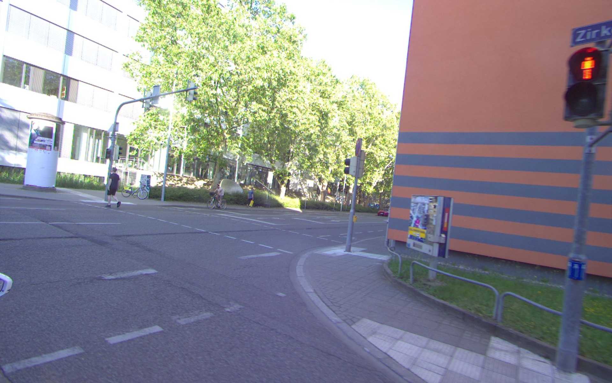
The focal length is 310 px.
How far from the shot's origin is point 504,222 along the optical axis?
7.26m

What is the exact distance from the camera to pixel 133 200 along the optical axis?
20.9m

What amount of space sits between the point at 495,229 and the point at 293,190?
48.1 metres

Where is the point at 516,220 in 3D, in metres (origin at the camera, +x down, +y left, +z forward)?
(0.45, -4.73, 7.12)

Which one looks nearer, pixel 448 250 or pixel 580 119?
pixel 580 119

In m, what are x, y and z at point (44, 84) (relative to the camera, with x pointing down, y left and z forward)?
(-10.71, 25.38, 30.36)

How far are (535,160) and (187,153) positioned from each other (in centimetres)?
2297

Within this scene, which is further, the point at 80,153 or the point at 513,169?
the point at 80,153

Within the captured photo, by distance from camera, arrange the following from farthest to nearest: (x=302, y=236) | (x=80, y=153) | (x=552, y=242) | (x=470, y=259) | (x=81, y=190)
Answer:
1. (x=80, y=153)
2. (x=81, y=190)
3. (x=302, y=236)
4. (x=470, y=259)
5. (x=552, y=242)

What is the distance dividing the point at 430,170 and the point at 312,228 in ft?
31.5

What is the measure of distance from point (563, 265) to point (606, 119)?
5.50m

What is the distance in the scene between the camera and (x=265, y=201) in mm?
31566

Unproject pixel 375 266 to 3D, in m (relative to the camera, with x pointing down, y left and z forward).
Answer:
(1.62, -1.73, 8.05)

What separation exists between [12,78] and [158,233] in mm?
30984

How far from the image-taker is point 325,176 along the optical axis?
138 feet

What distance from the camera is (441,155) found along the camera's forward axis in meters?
8.00

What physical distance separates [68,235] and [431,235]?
25.7 feet

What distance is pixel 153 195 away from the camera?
21.9 meters

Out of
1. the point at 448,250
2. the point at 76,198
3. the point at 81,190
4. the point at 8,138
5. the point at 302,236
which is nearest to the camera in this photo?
the point at 448,250

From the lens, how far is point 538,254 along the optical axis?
691 centimetres

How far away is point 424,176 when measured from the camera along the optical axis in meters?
8.19

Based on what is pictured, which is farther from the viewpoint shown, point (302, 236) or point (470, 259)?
point (302, 236)

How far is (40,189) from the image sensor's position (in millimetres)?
17368
